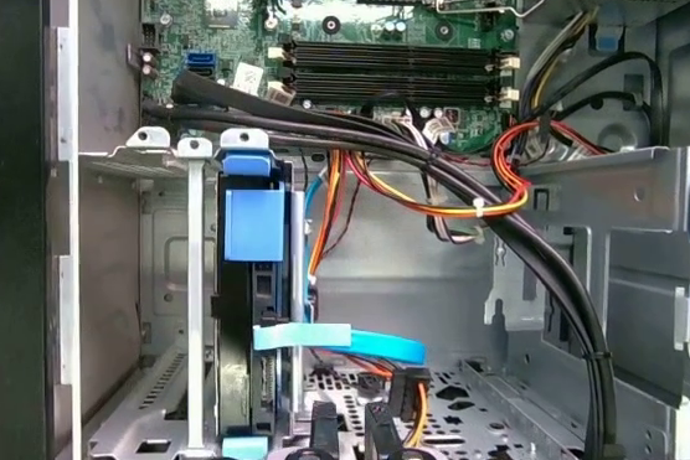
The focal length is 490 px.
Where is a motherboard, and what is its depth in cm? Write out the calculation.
Position in the image: (304, 16)
Endpoints: (143, 8), (515, 47)
Span in the image = √((515 − 143)² + (47 − 8)²) = 374 px
Actual span ≈ 24.4 cm
Distance from the camera = focal length × actual span ÷ span in the image = 490 × 24.4 ÷ 374 = 32.0 cm
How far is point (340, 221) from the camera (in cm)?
34.3
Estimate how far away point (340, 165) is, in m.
0.27
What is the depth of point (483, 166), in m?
0.33
